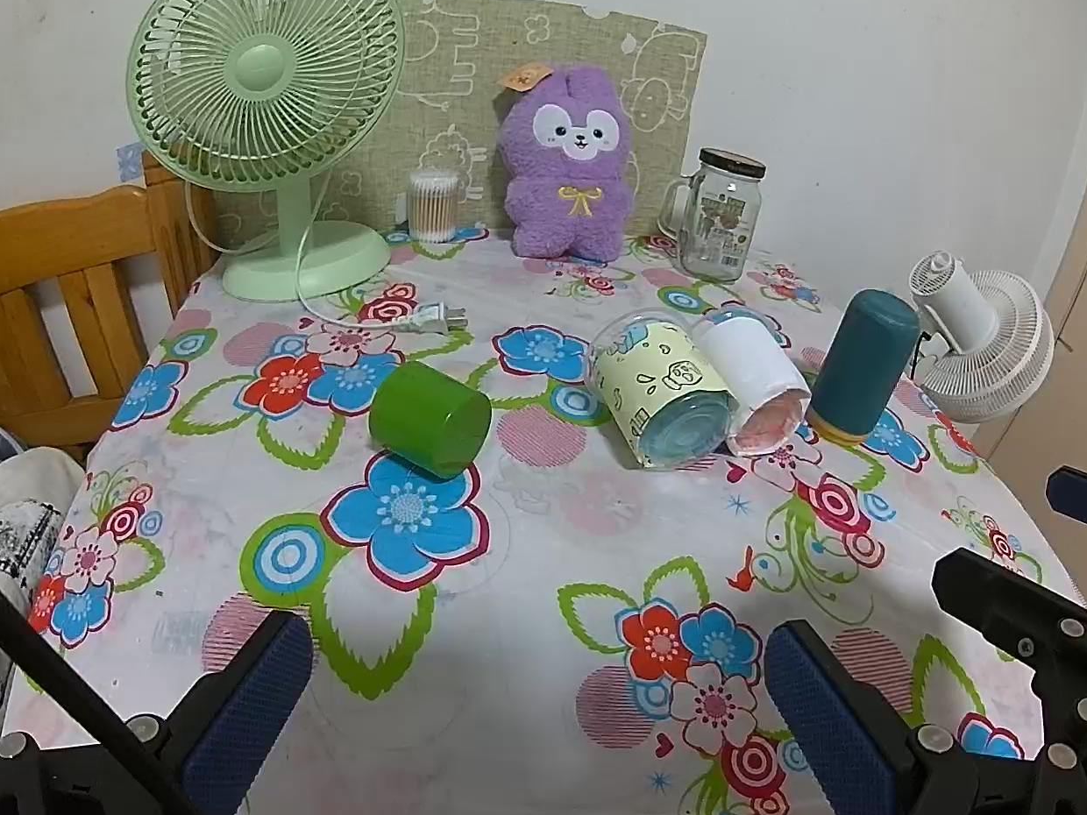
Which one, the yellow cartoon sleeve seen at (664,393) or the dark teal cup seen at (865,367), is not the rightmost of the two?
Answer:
the yellow cartoon sleeve
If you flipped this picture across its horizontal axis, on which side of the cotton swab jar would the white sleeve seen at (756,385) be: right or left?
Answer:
right
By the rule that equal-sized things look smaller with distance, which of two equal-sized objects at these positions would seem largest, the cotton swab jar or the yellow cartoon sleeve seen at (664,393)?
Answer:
the yellow cartoon sleeve
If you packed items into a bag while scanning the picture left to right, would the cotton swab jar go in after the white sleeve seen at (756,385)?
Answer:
no
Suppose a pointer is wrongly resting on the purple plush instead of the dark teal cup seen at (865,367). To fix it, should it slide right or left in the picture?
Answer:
right
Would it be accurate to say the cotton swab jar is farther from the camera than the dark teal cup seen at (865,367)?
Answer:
yes
